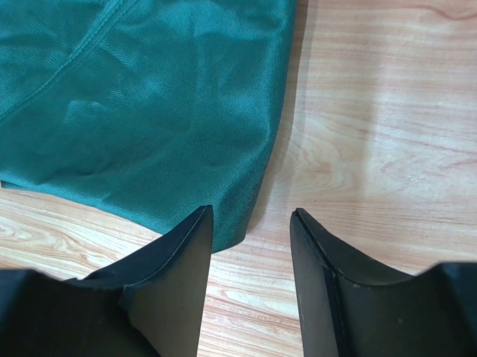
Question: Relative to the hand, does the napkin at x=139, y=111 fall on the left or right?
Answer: Left

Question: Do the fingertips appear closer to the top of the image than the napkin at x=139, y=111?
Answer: No

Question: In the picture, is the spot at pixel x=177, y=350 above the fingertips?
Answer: No

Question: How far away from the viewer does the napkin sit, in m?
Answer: 0.197 metres

